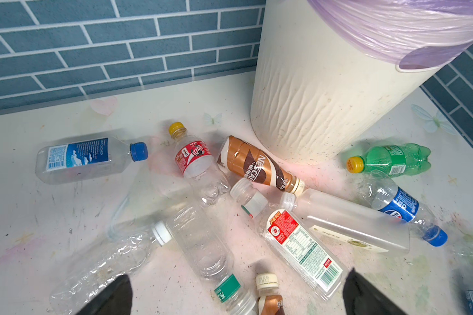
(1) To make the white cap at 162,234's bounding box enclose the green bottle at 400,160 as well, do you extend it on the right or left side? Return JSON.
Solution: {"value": "right"}
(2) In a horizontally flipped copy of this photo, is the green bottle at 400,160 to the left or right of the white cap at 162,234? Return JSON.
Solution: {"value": "left"}
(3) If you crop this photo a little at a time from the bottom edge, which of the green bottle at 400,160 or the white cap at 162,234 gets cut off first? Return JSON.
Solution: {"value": "the white cap"}
